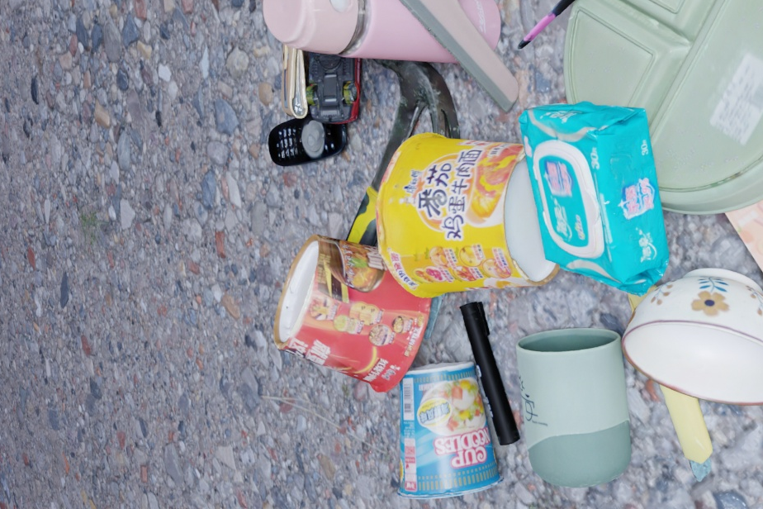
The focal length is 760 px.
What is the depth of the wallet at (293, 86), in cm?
80.3
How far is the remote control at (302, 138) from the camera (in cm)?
83.2
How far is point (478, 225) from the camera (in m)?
0.552
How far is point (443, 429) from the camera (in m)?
0.646
